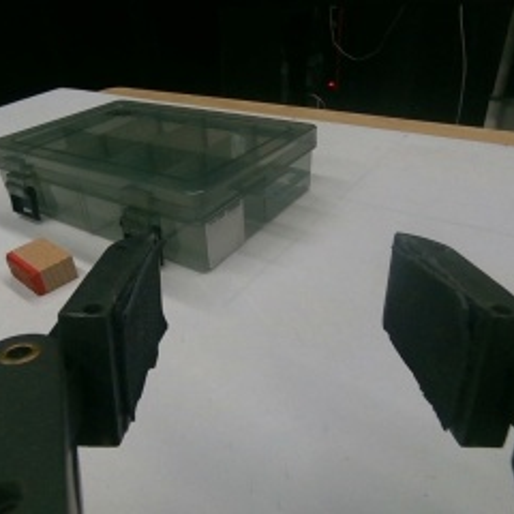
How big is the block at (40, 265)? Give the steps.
Actual size ≈ 2.8 cm
Edge pixels: (18, 277), (66, 253)
Size in the image = √((66 - 18)² + (277 - 253)²) = 54 px
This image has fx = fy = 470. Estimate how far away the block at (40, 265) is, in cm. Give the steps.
Distance from the camera = focal length × actual size / size in the image = 470 × 2.8 / 54 = 24.4 cm
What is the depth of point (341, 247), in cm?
27.2
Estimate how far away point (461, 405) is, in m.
0.079
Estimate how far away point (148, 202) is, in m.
0.248
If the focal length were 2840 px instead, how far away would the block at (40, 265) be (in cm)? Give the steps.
Distance from the camera = focal length × actual size / size in the image = 2840 × 2.8 / 54 = 147.3 cm
